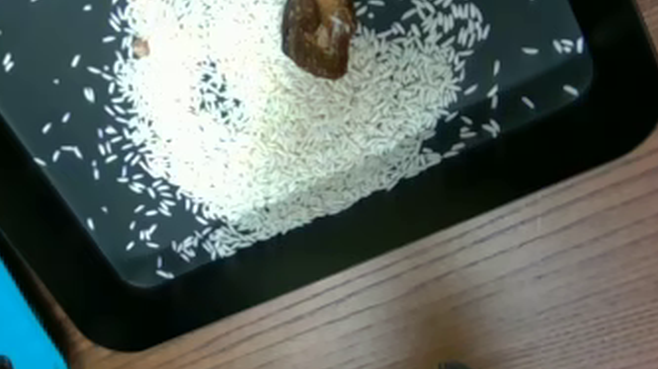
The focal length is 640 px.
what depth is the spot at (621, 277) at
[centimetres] About 33.2cm
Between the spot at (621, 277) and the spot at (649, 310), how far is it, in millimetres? About 25mm
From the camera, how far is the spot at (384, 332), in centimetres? About 35.0cm
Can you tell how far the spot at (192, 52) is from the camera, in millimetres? About 279mm
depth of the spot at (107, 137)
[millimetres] About 298mm
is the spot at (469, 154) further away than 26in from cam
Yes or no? No
